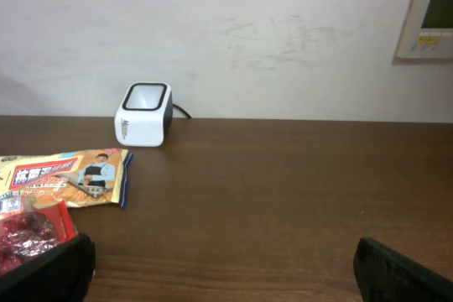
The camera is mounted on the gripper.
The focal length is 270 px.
**Question:** Moving straight from the camera at a steady speed, which of the white barcode scanner or the red snack packet at pixel (8, 231) would be reached sooner?
**Answer:** the red snack packet

**Question:** To guide a person at the camera from the red snack packet at pixel (8, 231) to the white barcode scanner, do I say go right or left?
**Answer:** right

**Question:** Is it false that the white barcode scanner is closer to the camera than the red snack packet at pixel (8, 231)?
**Answer:** yes

**Question:** If the camera pans steadily, which direction, right or left, keeps the white barcode scanner in view the longest?
**Answer:** left

**Question:** To close the horizontal gap between the red snack packet at pixel (8, 231) and the gripper by moving only the gripper, should it be shifted right or left?
**Answer:** left

